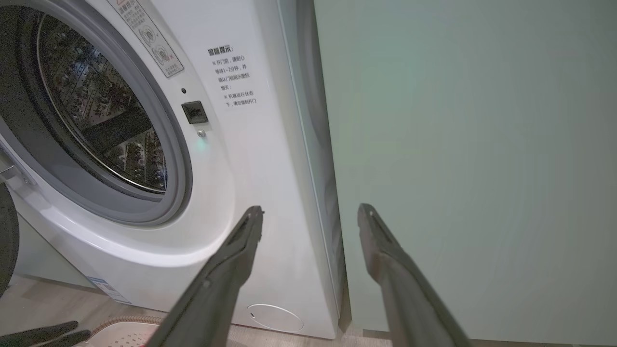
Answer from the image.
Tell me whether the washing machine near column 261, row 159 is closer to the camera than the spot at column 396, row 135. no
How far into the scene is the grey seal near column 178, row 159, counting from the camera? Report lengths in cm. ~28.1 cm
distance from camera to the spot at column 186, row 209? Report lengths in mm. ~342 mm
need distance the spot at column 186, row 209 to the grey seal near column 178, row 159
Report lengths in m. ~0.094 m
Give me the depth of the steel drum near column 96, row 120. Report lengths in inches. ~20.2 in
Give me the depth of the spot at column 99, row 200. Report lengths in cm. ~39.2 cm
